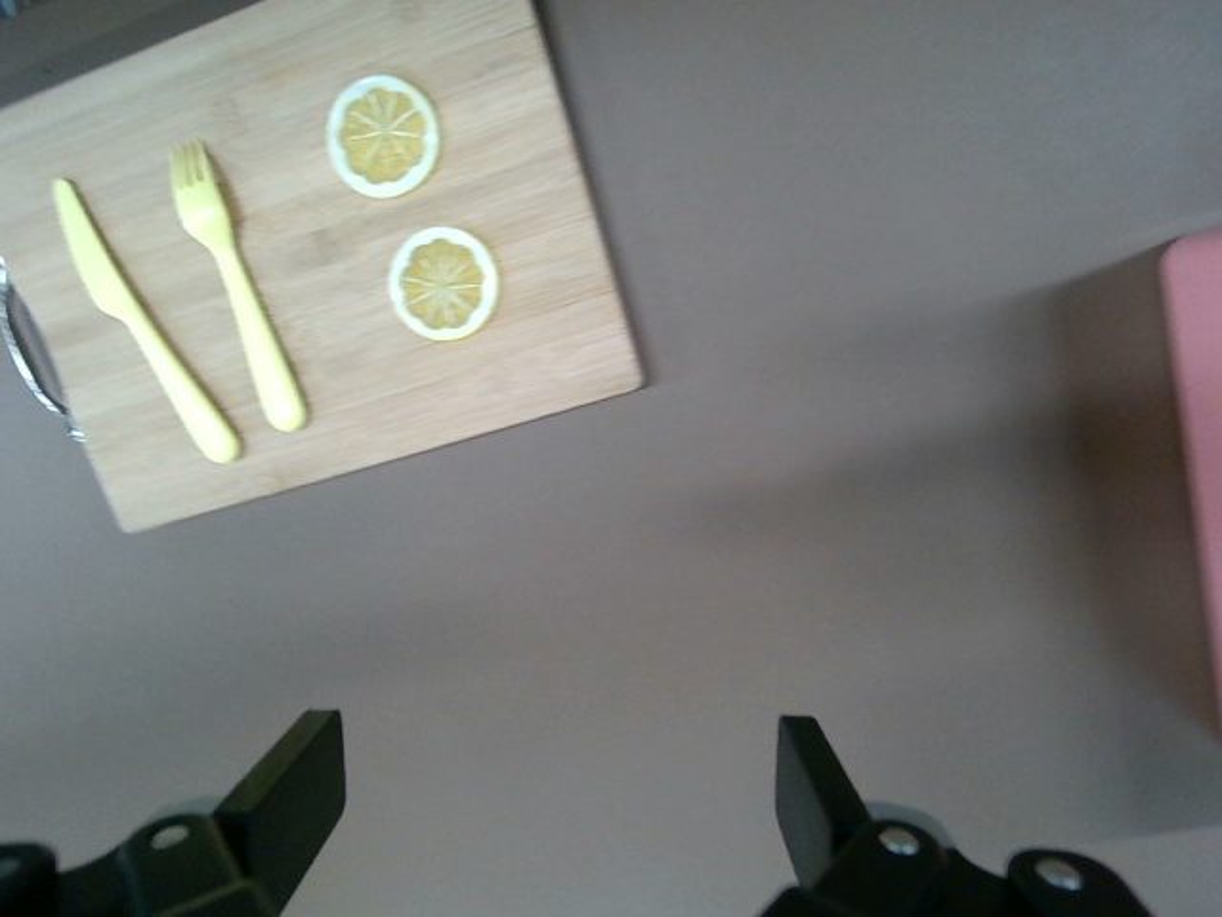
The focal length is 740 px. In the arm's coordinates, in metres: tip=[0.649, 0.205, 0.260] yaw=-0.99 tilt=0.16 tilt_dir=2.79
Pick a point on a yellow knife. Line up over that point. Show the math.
Yellow knife: at (107, 287)
Spot straight below the gripper: (651, 470)
Offset right in the image ~ -0.301 m
Offset up in the image ~ 0.105 m
Image right, in the arm's axes = (cos(yaw), sin(yaw)) = (cos(-0.99), sin(-0.99)) = (0.549, -0.836)
Image up, in the arm's axes = (-sin(yaw), cos(yaw)) = (0.836, 0.549)
Move = offset right * image right + offset up * image up = -0.301 * (0.549, -0.836) + 0.105 * (0.836, 0.549) = (-0.077, 0.309) m
New position = tip + move = (0.649, 0.205) + (-0.077, 0.309) = (0.572, 0.514) m
Length of the move = sqrt((-0.077)**2 + 0.309**2) = 0.318 m
Lined up already (within 0.02 m)? 0.318 >= 0.02, so no
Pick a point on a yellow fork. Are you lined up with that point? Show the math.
Yellow fork: at (197, 191)
Spot straight below the gripper: (651, 470)
Offset right in the image ~ -0.237 m
Offset up in the image ~ 0.153 m
Image right, in the arm's axes = (cos(yaw), sin(yaw)) = (cos(-0.99), sin(-0.99)) = (0.549, -0.836)
Image up, in the arm's axes = (-sin(yaw), cos(yaw)) = (0.836, 0.549)
Move = offset right * image right + offset up * image up = -0.237 * (0.549, -0.836) + 0.153 * (0.836, 0.549) = (-0.002, 0.282) m
New position = tip + move = (0.649, 0.205) + (-0.002, 0.282) = (0.647, 0.487) m
Length of the move = sqrt((-0.002)**2 + 0.282**2) = 0.282 m
Lined up (within 0.02 m)? 0.282 >= 0.02, so no
